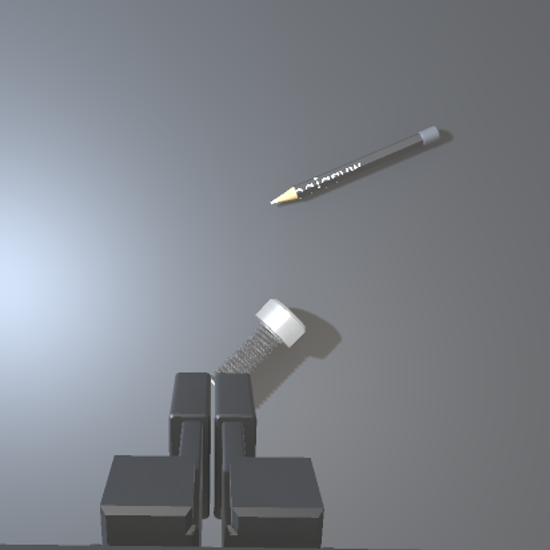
**Sideways and up-down adjustment to point the claw at point <423, 211> in inches?**
right: 5.5 in, up: 0.2 in

**Where does the bolt seen at <272, 330> sit, left or right, with respect to the gripper?**
right

**Given the gripper's current pointing direction, how far ahead of the fingertips is the bolt seen at <272, 330> in inches?**
about 8.9 in

